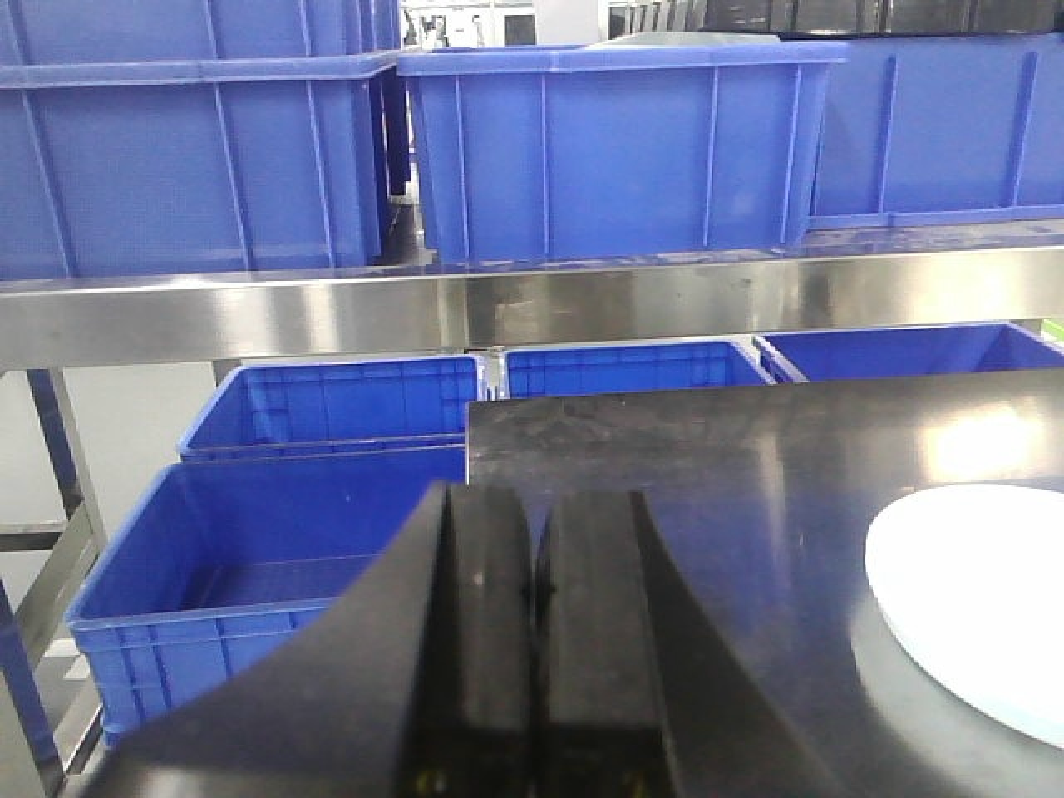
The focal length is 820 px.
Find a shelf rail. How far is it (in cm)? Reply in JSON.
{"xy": [501, 306], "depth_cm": 62.5}
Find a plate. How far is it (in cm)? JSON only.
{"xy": [981, 607], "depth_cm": 40.3}
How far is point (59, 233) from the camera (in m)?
0.629
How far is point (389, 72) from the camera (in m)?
0.780
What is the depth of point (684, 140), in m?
0.654
